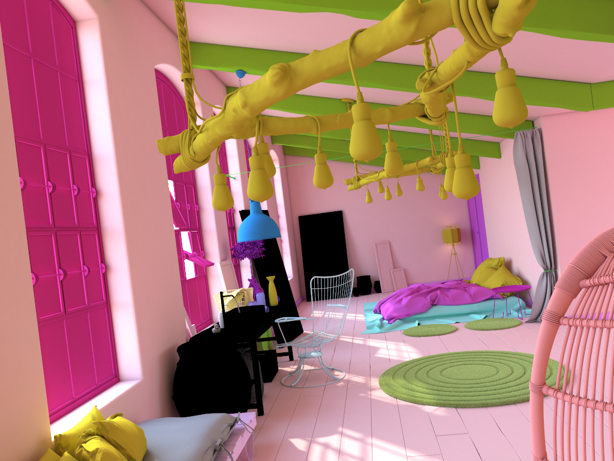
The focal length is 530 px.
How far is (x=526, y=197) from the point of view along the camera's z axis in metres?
7.59

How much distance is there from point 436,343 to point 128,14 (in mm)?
5429

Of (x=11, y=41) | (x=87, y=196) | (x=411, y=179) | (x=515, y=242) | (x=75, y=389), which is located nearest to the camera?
(x=11, y=41)

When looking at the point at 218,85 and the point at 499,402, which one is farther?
the point at 218,85

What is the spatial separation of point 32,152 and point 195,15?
260 cm

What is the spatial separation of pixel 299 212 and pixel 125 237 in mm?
9795

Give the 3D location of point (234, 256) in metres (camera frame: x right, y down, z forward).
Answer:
(-0.97, 0.27, 7.10)

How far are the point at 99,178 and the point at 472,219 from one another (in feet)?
34.9

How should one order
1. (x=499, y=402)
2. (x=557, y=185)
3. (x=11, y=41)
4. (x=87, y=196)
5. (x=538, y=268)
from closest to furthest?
(x=11, y=41)
(x=87, y=196)
(x=499, y=402)
(x=557, y=185)
(x=538, y=268)

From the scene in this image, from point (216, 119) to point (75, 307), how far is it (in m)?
2.27

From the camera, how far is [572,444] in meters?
3.72

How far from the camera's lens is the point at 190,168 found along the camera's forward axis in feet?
8.74

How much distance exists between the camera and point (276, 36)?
223 inches

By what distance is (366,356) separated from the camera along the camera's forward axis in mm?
6977

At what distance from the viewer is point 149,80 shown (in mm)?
5106

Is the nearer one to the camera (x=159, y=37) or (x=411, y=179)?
(x=159, y=37)

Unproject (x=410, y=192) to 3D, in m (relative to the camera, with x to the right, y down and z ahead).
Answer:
(2.64, -1.11, 13.58)

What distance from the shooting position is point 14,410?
107 inches

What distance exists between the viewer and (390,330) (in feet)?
27.9

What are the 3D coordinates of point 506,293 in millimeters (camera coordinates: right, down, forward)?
(3258, 934, 8690)

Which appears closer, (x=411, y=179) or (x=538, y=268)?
(x=538, y=268)

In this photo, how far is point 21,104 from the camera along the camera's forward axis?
3.44 metres

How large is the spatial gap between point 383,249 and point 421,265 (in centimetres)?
105
